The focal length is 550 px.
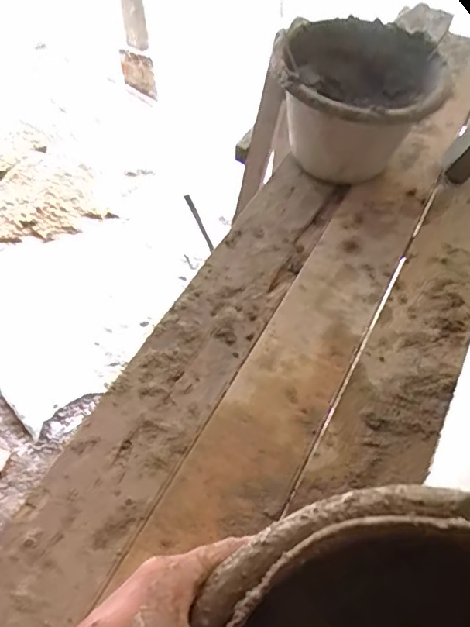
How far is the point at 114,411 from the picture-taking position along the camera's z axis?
0.614 metres

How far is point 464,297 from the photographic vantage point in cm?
72.7

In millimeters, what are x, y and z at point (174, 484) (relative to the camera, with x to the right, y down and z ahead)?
(-62, 176, 565)

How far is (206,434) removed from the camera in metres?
0.596

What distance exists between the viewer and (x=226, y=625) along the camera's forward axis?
0.781 feet

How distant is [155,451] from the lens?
0.583 meters

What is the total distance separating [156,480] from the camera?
1.863 feet

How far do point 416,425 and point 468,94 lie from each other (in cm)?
70.2

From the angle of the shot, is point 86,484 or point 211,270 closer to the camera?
point 86,484

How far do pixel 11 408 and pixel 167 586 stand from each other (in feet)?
8.908

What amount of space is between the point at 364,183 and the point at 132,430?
519 mm

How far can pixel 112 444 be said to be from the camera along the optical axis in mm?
591

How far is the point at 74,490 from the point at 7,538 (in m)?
0.074

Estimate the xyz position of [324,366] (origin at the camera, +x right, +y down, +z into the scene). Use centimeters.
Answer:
(10.8, 6.3, 65.8)

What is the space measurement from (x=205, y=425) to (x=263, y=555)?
35.9 cm

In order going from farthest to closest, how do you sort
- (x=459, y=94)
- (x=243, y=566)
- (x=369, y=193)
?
(x=459, y=94)
(x=369, y=193)
(x=243, y=566)

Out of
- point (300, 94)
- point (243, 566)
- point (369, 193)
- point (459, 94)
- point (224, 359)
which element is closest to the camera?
point (243, 566)

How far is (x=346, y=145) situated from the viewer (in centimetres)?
77.5

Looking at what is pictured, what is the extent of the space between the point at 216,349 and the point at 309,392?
12.5 cm

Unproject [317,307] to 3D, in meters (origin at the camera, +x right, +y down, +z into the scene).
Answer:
(0.107, -0.008, 0.709)

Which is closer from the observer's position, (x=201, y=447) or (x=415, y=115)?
(x=201, y=447)

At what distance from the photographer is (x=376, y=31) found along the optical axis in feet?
2.803

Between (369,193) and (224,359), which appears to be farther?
(369,193)
